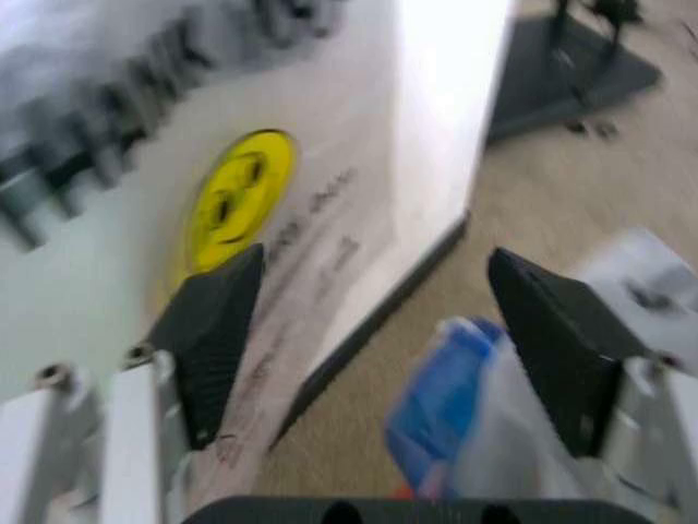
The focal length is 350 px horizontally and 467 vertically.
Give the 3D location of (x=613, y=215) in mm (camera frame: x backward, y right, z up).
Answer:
(-800, 608, 82)

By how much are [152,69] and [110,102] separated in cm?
2.6

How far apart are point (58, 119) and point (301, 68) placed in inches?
6.10

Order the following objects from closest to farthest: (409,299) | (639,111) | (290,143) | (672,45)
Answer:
(290,143), (409,299), (639,111), (672,45)

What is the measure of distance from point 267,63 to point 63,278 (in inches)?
6.09

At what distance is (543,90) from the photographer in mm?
985

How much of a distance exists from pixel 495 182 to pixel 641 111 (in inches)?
22.30

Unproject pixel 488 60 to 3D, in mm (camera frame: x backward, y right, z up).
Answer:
(-523, 210, 226)

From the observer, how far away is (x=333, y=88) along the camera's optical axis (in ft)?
0.938

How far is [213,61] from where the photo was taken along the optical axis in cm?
21.4

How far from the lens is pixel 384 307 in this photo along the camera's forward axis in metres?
0.613

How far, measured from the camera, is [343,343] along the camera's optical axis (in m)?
0.562

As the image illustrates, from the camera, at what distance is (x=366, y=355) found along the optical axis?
0.609 meters

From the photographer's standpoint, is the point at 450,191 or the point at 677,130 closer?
the point at 450,191

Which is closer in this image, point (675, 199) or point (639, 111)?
point (675, 199)

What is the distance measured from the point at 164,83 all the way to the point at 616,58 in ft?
4.384

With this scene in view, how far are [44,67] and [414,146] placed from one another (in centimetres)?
39.1

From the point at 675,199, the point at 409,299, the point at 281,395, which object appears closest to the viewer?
the point at 281,395

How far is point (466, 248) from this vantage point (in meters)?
0.747

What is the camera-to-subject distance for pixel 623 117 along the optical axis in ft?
3.353

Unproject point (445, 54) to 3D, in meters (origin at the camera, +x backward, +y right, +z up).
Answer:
(-0.432, 0.121, 0.193)

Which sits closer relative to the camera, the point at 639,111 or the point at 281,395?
the point at 281,395

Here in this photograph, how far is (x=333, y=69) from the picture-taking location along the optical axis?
27.7cm
